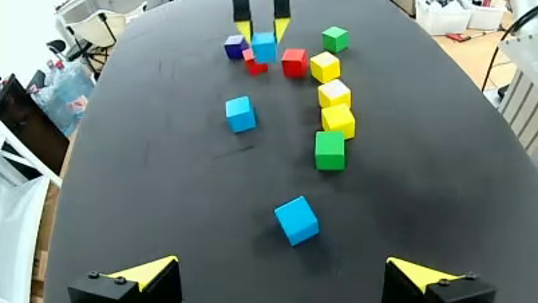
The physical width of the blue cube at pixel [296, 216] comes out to 31 mm.
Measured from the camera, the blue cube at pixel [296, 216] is 250 mm away.
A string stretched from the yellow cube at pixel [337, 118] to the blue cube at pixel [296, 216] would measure 122 mm.
